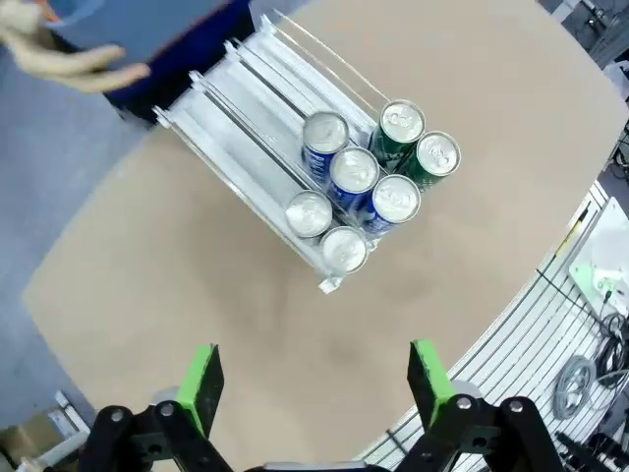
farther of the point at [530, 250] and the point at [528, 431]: the point at [530, 250]
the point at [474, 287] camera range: 0.499 m
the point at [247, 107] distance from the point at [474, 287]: 0.443 m
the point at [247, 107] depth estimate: 0.513 m
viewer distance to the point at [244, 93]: 0.514 m
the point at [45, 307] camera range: 0.498 m
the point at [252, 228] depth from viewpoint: 0.506 m
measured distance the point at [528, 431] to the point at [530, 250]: 0.515 m
